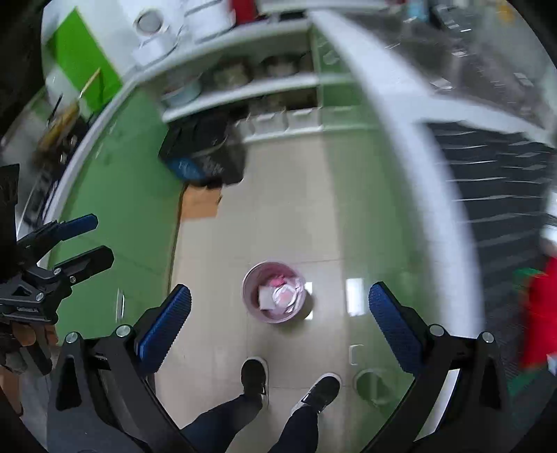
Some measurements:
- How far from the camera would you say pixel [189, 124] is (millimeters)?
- About 1040 mm.
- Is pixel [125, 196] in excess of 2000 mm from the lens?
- No.
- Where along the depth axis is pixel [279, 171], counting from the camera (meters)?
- About 1.221 m.
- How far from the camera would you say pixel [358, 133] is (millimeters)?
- About 345 mm.
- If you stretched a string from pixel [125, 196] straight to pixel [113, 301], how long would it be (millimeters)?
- About 463 mm.
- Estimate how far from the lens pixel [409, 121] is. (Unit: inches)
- About 7.0 in.
